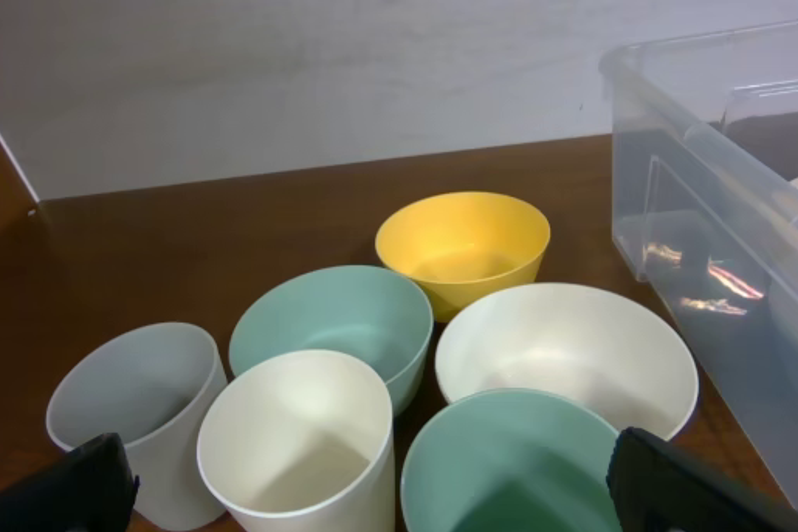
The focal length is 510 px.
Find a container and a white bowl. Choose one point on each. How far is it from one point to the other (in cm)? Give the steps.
Container: at (741, 103), depth ≈ 35.0 cm
White bowl: at (558, 338), depth ≈ 29.5 cm
Gap in the image plane ≈ 21.8 cm
Depth gap = 35.0 - 29.5 = 5.5 cm
Straight-line distance = √(gap in the image plane² + depth gap²) = √(21.8² + 5.5²) = 22.5 cm
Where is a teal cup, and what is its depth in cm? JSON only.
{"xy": [349, 309], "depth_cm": 34.6}
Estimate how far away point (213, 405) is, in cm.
20.0
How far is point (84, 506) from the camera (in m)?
0.080
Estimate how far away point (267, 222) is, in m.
0.519
